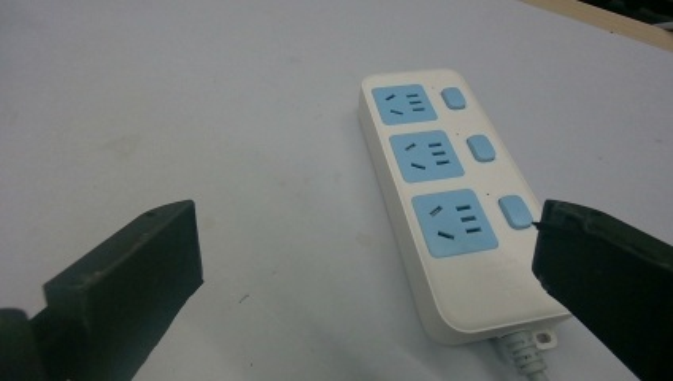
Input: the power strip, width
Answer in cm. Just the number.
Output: 7.3
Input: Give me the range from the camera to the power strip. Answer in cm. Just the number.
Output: 17.5
